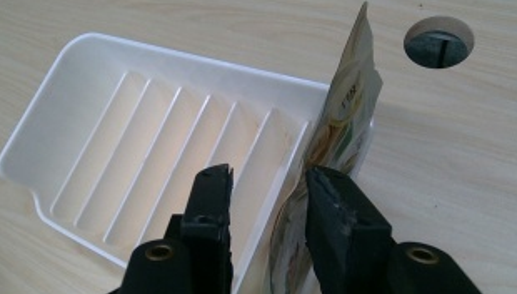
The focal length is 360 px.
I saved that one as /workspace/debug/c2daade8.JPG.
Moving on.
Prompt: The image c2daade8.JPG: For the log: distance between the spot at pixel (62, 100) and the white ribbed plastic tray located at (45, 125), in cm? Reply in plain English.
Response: The spot at pixel (62, 100) and the white ribbed plastic tray located at (45, 125) sit about 2.3 centimeters from each other.

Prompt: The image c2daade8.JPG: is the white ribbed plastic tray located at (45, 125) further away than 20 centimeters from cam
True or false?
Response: true

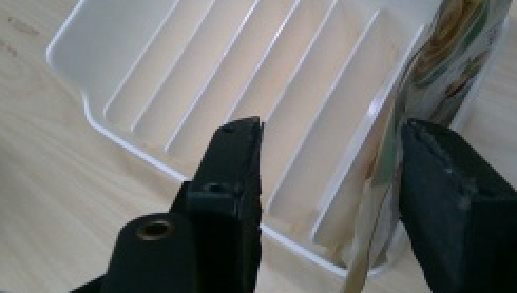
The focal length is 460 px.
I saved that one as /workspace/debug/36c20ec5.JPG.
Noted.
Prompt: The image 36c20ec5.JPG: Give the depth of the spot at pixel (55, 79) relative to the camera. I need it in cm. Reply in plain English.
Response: As far as I can tell, the spot at pixel (55, 79) is 40.6 centimeters from the camera.

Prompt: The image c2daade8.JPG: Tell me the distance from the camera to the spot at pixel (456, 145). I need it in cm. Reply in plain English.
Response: The spot at pixel (456, 145) sits 26.6 centimeters from the camera.

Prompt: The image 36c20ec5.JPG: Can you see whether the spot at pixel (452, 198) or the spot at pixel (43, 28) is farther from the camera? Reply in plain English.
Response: Comparing how far the spot at pixel (452, 198) and the spot at pixel (43, 28) are from the camera, the farther is the spot at pixel (43, 28).

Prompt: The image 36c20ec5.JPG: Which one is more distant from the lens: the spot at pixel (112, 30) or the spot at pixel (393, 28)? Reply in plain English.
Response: Comparing how far the spot at pixel (112, 30) and the spot at pixel (393, 28) are from the camera, the farther is the spot at pixel (112, 30).

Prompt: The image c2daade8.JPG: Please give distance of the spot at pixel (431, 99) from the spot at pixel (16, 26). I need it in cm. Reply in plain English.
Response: The distance from the spot at pixel (431, 99) to the spot at pixel (16, 26) is 48.8 centimeters.

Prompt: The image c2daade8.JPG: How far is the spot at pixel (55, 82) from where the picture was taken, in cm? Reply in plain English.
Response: In camera coordinates, the spot at pixel (55, 82) has a depth of 26.8 centimeters.

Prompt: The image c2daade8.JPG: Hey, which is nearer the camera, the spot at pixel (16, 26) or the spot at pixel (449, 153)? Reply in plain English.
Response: Between the spot at pixel (16, 26) and the spot at pixel (449, 153), the one that comes first in depth is the spot at pixel (449, 153).

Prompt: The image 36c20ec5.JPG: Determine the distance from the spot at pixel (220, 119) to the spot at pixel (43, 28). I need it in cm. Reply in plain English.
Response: From the spot at pixel (220, 119) to the spot at pixel (43, 28) it is 25.4 centimeters.

